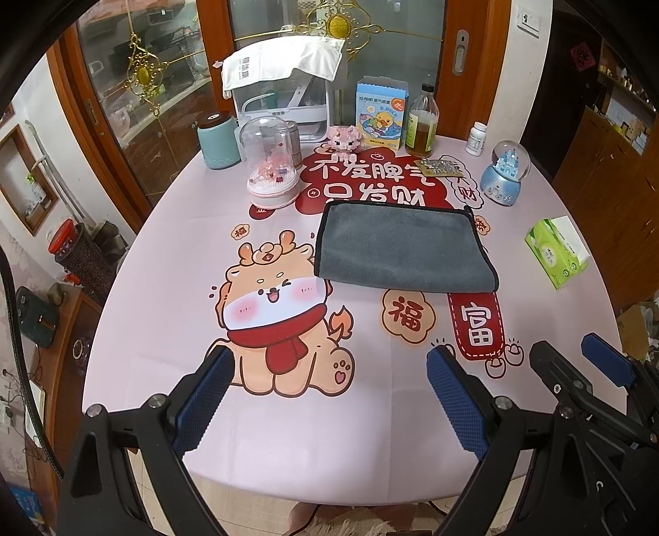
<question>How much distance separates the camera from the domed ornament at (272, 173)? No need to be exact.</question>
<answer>About 42 cm</answer>
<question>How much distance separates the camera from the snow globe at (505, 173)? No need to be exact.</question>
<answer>About 43 cm</answer>
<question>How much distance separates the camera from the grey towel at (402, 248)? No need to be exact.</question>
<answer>About 40 cm</answer>
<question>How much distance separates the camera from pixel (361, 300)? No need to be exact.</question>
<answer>About 36 cm</answer>
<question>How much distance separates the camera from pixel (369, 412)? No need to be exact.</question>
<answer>About 28 cm</answer>
